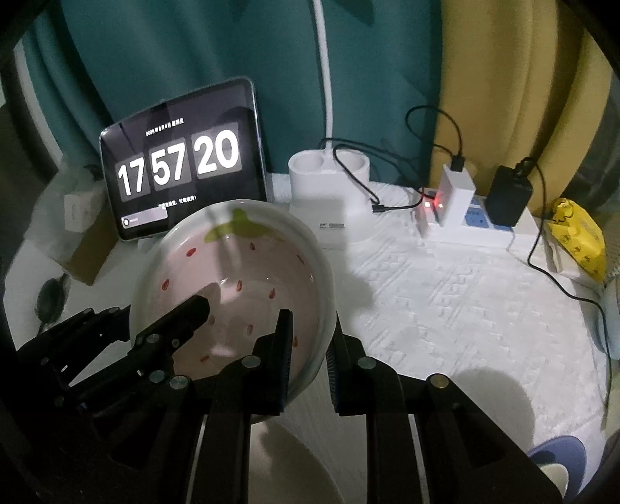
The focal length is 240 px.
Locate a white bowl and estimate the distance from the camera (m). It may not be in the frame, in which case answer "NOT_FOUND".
(x=248, y=271), 0.159 m

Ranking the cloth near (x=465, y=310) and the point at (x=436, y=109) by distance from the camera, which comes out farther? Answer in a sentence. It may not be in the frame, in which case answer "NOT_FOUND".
The point at (x=436, y=109) is farther.

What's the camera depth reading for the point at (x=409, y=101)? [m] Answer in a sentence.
It's 0.240 m away.

